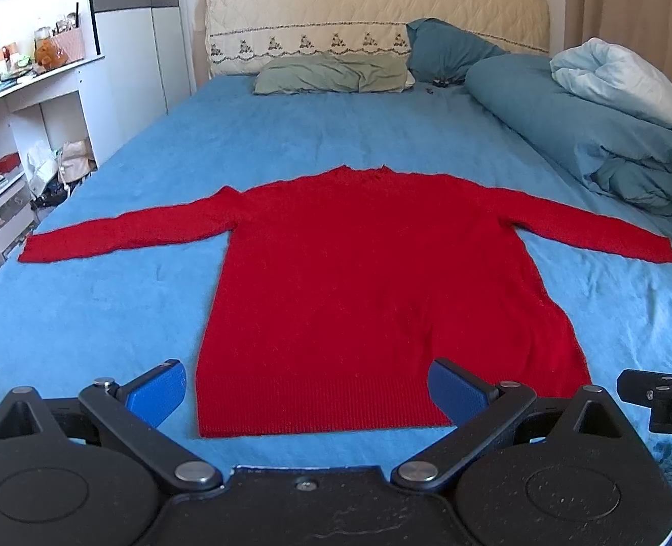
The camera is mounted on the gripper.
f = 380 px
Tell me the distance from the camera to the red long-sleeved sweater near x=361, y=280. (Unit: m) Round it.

0.45 metres

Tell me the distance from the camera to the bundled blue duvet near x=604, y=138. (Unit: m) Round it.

0.62 metres

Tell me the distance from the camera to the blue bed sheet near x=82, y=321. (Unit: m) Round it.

0.39 metres

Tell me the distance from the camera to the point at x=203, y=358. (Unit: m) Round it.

0.35 metres

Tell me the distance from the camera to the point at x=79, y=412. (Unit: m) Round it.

0.08 metres

